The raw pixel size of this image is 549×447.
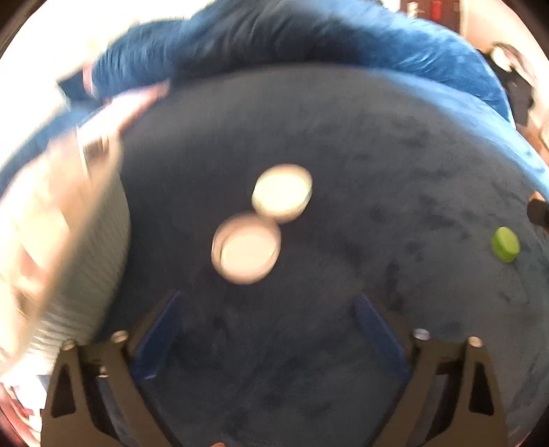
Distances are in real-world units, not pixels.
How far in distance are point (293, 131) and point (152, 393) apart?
0.28 metres

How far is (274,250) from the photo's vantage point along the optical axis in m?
0.14

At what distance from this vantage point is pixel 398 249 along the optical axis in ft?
0.43

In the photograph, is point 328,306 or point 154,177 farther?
point 154,177

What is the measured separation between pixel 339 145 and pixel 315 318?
17.4 cm

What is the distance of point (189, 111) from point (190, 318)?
369 millimetres

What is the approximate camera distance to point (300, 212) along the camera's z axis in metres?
0.16

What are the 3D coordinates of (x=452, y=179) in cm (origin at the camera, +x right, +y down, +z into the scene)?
(18.4, -4.7, 16.4)

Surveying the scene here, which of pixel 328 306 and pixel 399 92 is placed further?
pixel 399 92

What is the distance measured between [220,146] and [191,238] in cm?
12.8

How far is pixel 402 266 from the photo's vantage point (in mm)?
122

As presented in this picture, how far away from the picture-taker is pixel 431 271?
116 millimetres

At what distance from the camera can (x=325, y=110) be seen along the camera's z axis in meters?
0.27

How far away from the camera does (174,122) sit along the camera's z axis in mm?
322

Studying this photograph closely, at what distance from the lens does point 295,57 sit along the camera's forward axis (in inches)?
18.95

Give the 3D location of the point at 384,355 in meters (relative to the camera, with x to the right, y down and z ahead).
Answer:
(0.047, 0.056, 0.072)

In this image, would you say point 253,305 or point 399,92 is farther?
point 399,92
